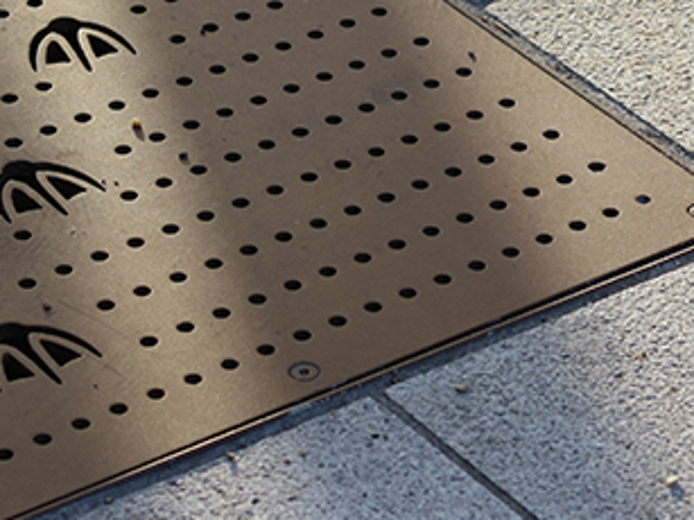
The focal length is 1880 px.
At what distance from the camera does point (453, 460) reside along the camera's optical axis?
7.71 feet

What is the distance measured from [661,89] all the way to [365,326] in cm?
69

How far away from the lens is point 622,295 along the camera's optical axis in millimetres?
2579

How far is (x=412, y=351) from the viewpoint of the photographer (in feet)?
8.18

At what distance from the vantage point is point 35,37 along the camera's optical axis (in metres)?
3.00

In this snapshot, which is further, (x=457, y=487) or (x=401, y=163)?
(x=401, y=163)

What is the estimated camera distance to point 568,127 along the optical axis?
2.83 meters

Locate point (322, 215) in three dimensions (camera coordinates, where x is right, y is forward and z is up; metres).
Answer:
(-0.04, 2.69, 0.06)

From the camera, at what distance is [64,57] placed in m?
2.97

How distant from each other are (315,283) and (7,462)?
0.49m

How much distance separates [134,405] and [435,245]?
49 centimetres

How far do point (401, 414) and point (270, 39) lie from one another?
2.70ft

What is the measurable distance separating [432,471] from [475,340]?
246mm

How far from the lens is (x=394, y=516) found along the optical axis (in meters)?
2.28

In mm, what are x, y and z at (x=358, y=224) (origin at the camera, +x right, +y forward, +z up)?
(16, 2675, 50)

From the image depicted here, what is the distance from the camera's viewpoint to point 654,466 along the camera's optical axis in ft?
7.65

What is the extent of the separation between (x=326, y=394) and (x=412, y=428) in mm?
126

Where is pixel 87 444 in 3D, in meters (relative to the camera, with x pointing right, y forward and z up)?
(-0.32, 2.38, -0.23)

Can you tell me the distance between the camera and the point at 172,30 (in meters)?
3.02

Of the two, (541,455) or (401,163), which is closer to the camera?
(541,455)
